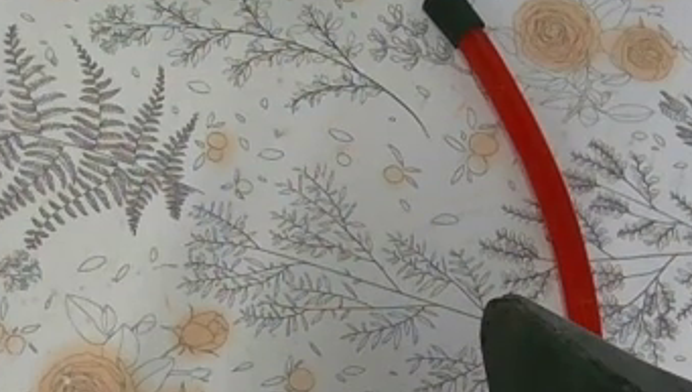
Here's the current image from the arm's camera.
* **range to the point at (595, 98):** 40.8 cm
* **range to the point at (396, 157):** 39.0 cm
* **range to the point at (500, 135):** 39.9 cm
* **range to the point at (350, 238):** 37.8 cm
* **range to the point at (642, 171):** 40.1 cm
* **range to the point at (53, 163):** 37.2 cm
